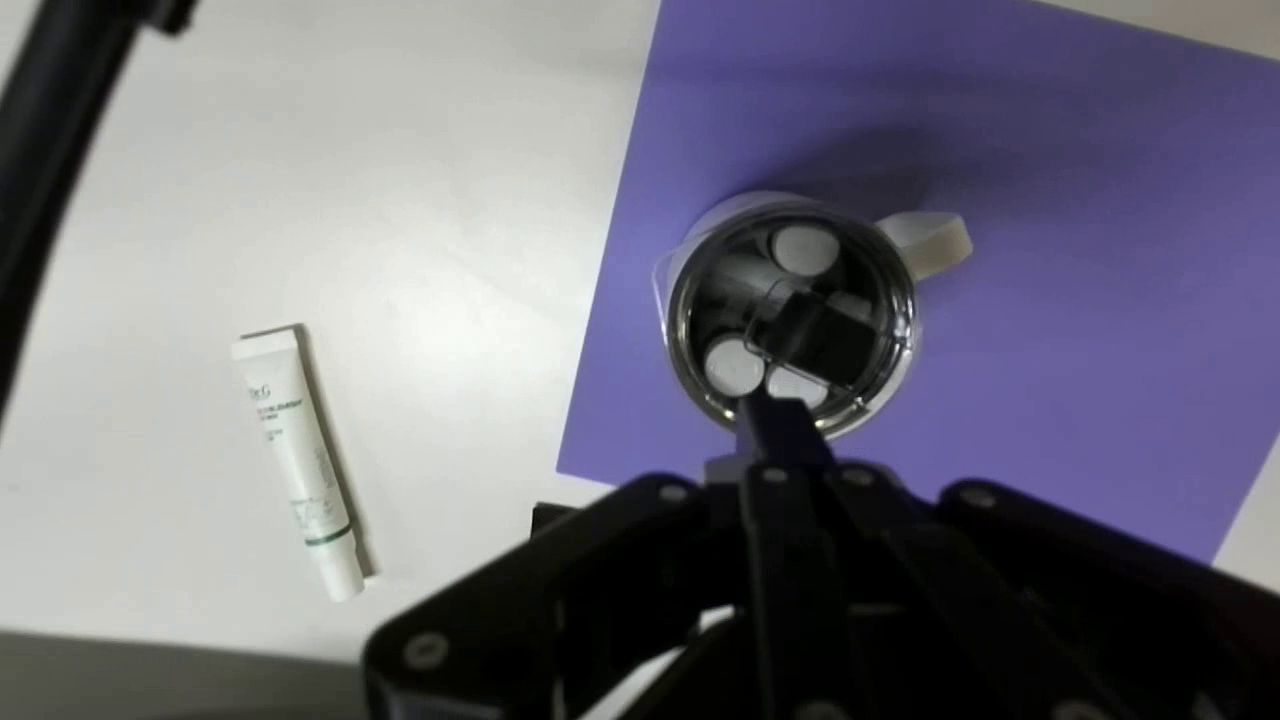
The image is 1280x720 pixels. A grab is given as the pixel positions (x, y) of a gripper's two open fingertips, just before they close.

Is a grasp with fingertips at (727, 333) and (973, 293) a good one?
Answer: No

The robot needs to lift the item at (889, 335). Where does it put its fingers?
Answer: [[793, 411], [818, 170]]

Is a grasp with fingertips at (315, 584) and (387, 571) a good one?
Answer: No

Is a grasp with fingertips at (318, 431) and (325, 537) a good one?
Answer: No

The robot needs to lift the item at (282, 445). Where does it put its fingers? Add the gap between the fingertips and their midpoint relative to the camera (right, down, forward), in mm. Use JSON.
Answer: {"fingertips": [[277, 473], [353, 461]], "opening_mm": 42, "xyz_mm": [-170, 54, 379]}

